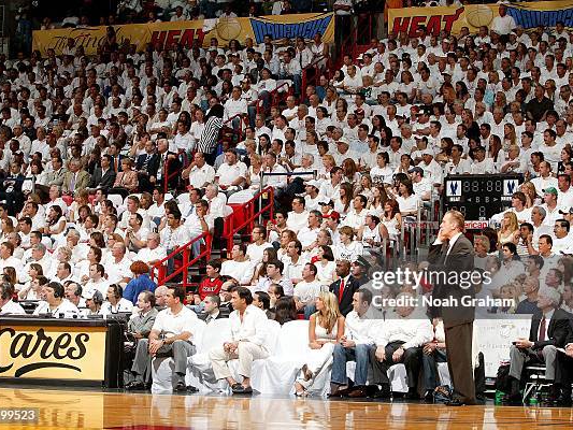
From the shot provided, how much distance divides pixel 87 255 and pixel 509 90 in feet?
28.3

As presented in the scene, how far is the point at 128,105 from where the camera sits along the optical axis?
2757 centimetres

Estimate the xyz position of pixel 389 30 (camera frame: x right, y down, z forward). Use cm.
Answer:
(233, -416, 2754)

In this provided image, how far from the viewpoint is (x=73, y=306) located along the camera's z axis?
55.0 ft

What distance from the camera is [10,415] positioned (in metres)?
10.9

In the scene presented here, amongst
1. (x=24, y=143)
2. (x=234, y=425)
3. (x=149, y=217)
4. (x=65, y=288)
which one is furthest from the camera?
(x=24, y=143)

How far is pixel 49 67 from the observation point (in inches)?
1162

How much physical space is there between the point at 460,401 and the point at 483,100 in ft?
39.2

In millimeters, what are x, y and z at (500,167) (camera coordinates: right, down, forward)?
(3631, -812, 20696)

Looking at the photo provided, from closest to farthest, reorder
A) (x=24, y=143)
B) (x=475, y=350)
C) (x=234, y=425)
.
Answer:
(x=234, y=425) → (x=475, y=350) → (x=24, y=143)

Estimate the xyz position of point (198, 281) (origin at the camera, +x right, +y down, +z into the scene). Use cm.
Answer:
(-149, 112, 2067)

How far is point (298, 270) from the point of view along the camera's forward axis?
18.0 meters

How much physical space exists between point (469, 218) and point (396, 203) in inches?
44.4

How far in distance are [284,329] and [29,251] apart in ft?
24.5

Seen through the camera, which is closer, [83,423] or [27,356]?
[83,423]

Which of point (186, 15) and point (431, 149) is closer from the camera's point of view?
point (431, 149)

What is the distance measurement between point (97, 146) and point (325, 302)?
1147cm

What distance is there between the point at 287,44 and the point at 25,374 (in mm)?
14234

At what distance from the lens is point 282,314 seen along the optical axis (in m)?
15.5

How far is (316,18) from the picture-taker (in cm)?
2853

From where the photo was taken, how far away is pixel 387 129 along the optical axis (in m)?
22.3

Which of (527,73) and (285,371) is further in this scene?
(527,73)

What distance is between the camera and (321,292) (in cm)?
1511
